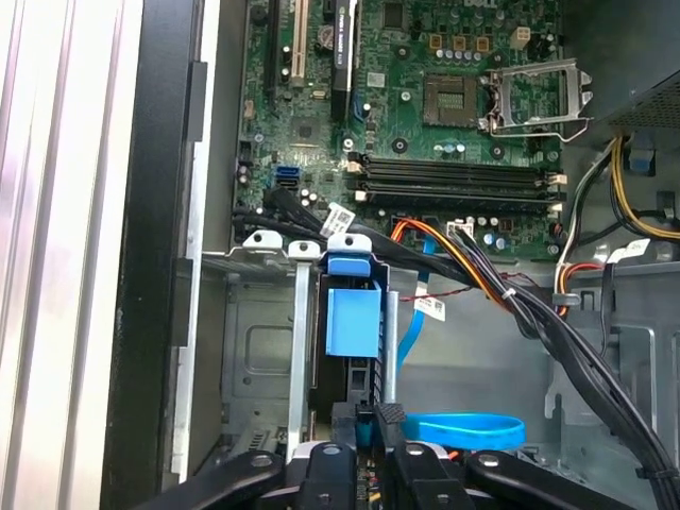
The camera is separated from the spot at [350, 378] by 170 mm.
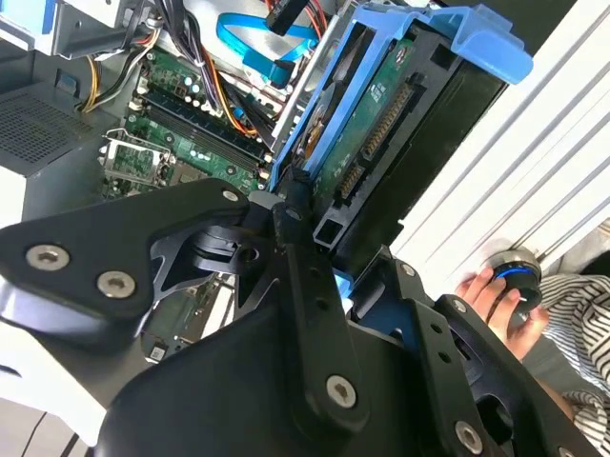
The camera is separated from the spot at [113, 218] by 83 mm.
